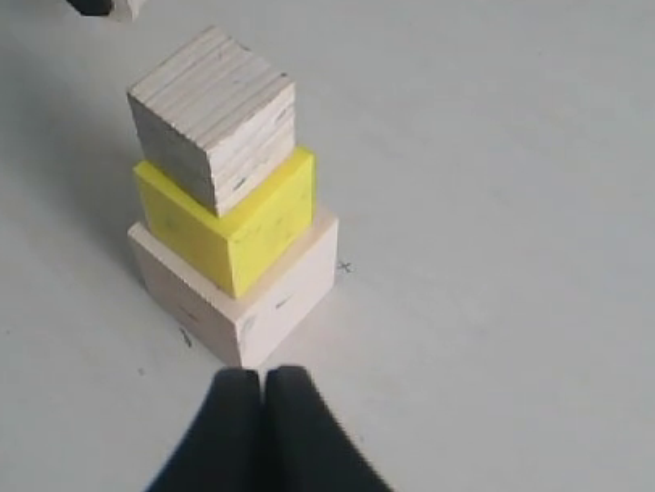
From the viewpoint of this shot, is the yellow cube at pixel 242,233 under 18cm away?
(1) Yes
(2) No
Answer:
2
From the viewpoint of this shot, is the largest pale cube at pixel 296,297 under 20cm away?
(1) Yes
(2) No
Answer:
2
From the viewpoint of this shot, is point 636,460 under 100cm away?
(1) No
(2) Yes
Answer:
2
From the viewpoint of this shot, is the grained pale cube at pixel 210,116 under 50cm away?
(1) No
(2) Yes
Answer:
2
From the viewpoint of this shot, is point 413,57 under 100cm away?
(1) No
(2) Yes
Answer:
2
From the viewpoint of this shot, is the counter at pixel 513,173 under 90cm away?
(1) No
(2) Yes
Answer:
2
